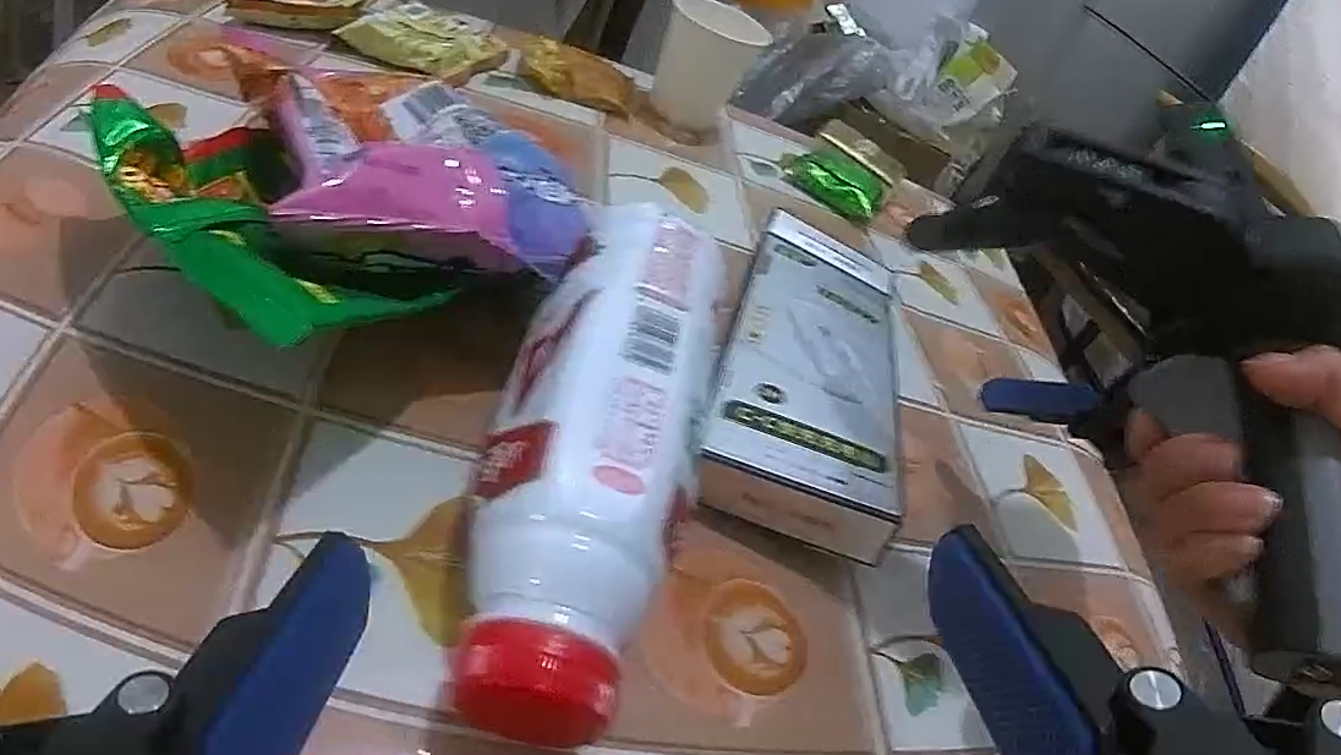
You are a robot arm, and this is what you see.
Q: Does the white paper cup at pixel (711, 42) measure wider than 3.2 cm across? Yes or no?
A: yes
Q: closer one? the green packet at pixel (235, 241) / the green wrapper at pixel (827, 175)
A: The green packet.
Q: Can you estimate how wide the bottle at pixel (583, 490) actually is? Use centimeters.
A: 6.0 cm or so.
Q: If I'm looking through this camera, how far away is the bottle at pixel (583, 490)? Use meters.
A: Somewhere near 0.185 m.
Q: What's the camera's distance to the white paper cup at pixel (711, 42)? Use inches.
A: Close to 19.2 in.
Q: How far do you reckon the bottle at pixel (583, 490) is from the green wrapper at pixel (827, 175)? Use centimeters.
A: My estimate is 41.3 cm.
